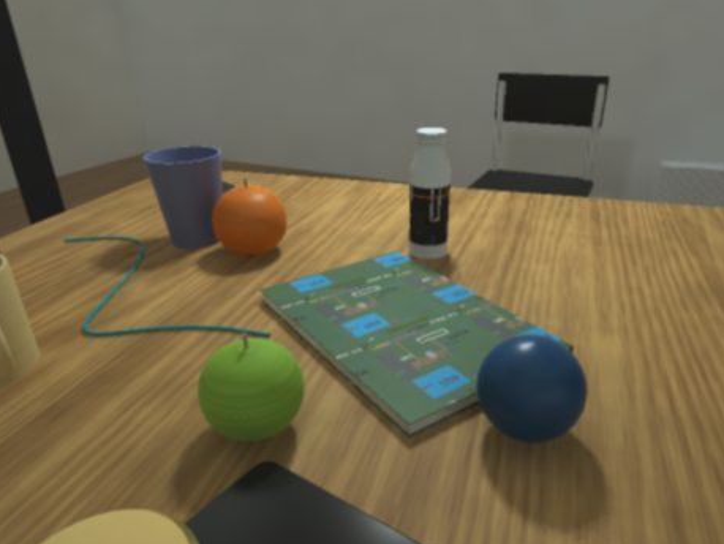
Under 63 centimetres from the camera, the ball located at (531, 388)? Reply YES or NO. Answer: YES
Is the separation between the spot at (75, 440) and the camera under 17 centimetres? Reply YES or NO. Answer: NO
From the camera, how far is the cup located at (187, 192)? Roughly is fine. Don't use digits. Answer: sixty-two centimetres
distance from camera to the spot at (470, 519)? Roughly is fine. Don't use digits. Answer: twenty-nine centimetres
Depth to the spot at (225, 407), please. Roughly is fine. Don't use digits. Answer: thirty-two centimetres
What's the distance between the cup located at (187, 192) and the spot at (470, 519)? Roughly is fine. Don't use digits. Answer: forty-six centimetres
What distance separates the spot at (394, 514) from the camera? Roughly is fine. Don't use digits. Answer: thirty centimetres
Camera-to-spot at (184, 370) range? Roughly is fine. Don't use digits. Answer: forty-three centimetres
